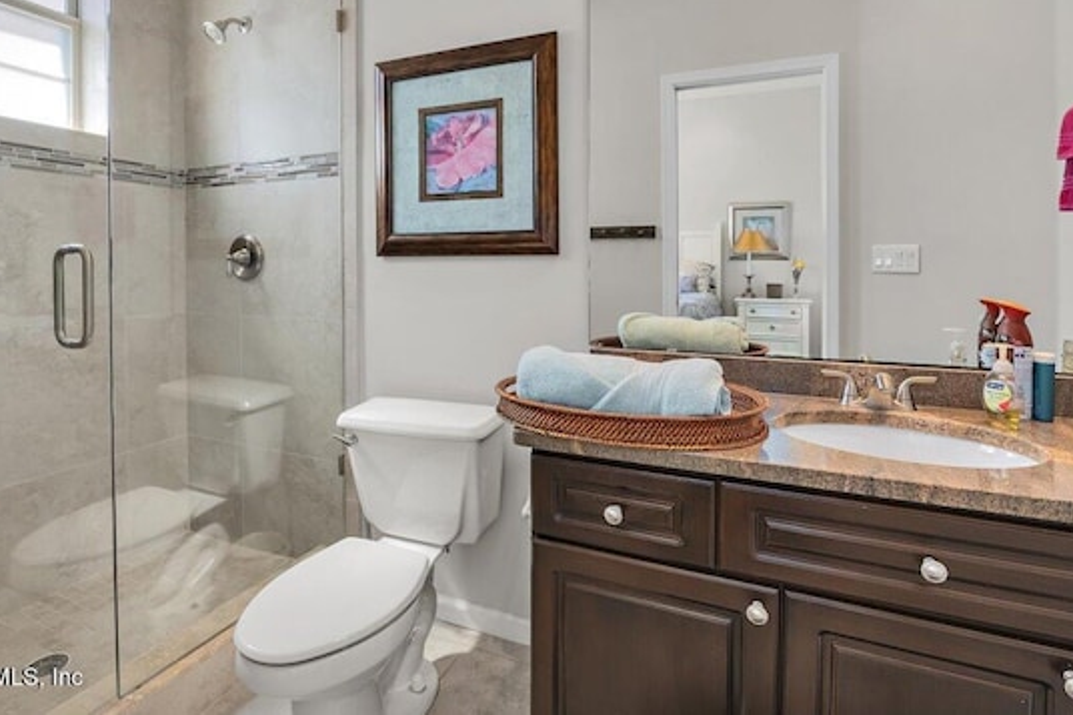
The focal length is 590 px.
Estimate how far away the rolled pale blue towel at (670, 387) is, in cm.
111.1
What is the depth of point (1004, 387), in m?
1.20
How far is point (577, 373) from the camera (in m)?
1.20
